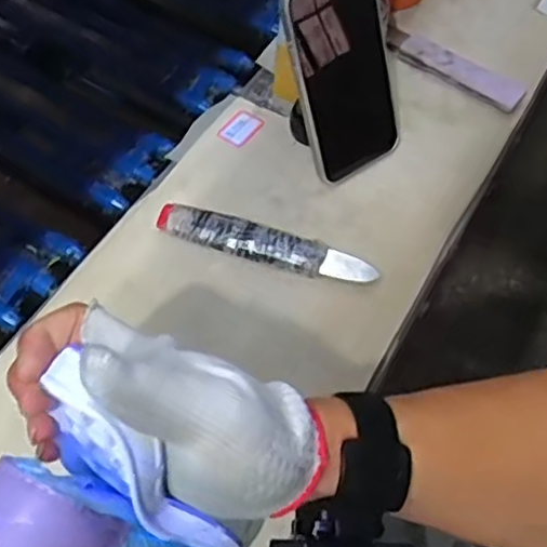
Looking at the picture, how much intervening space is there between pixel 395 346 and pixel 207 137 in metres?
0.232

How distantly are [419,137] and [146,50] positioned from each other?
1.048 ft

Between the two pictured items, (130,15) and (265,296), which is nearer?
(265,296)

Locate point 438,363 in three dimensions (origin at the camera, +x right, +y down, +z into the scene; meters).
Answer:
(0.289, 0.156, 1.298)

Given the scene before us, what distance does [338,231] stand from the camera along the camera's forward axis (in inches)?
21.57

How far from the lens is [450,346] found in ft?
4.281

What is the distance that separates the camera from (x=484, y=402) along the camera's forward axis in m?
0.376

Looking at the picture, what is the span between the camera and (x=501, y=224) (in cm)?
159.5

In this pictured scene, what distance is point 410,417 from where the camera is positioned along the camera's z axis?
1.205 feet

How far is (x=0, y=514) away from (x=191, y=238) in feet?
0.911

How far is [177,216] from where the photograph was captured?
1.749 feet

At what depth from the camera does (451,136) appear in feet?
1.993

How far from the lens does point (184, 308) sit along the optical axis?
1.693 feet

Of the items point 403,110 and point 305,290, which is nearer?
point 305,290

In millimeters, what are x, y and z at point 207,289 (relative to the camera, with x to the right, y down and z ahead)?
(-49, 11, 521)

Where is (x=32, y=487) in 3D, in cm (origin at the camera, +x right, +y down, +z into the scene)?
(-9.7, 8.5, 28.9)

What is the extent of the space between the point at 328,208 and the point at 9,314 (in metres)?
0.272

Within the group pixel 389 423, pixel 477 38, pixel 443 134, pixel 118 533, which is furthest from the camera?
pixel 477 38

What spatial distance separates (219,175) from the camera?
0.567 meters

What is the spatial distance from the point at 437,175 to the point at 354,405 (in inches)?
10.84

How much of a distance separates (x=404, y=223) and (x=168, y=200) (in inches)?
7.25

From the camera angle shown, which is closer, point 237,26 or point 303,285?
point 303,285

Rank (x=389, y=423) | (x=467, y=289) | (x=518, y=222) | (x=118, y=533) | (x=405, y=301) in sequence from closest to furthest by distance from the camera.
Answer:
(x=118, y=533) → (x=389, y=423) → (x=405, y=301) → (x=467, y=289) → (x=518, y=222)
